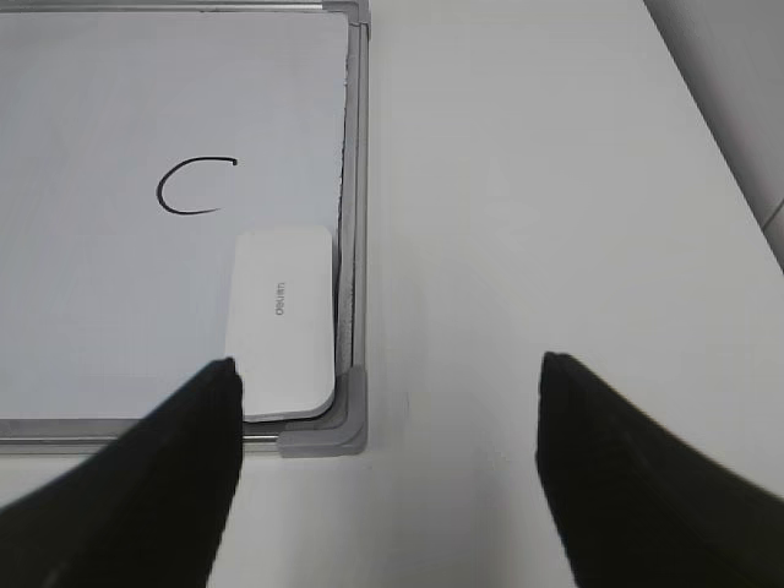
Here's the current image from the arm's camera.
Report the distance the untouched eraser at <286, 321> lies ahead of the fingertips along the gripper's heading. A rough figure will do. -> Approximately 21 centimetres.
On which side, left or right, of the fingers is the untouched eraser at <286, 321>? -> Left, I think.
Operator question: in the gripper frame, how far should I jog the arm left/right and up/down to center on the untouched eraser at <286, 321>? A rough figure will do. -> The gripper should go 6 centimetres to the left and 10 centimetres down.
